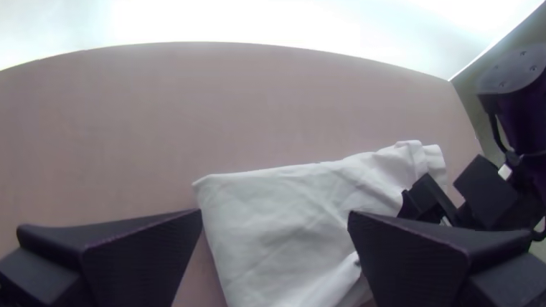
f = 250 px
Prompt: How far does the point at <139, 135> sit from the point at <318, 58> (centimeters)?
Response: 32.7 cm.

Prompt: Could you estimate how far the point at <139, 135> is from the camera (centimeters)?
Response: 26.5 cm.

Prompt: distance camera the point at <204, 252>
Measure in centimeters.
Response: 24.0 cm.

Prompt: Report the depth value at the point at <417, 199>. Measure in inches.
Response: 7.5 in.

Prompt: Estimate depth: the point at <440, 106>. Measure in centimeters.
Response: 53.2 cm.

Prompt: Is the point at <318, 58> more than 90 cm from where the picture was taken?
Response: No.

